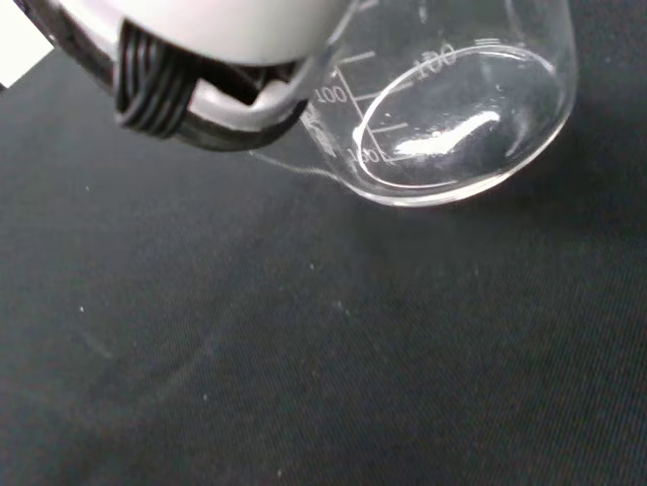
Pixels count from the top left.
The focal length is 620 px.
Estimate the distance that separates the surface at column 213, row 368 and the surface at column 383, row 230. I need it in cm. Leave out the unit. 5.7
In this image, is the surface at column 570, row 317 over 22 centimetres away from the camera? Write 1 for yes and 0 for no. 0
camera-to-surface at column 196, row 385 minus camera-to-surface at column 587, row 320 in cm? Leave out the unit. 4.1
From the camera, how far is the surface at column 213, row 368 in cm? Leave out the unit. 15.9
How far do you reckon the surface at column 570, row 317 is from the surface at column 196, row 385 in cm? Leave out the unit. 9.1
Say the depth of the surface at column 261, row 323. I need it in cm. Leave out the unit. 16.1
If I'm looking through this camera, how far away is the surface at column 383, row 230 in cm? Leave out the unit. 16.2
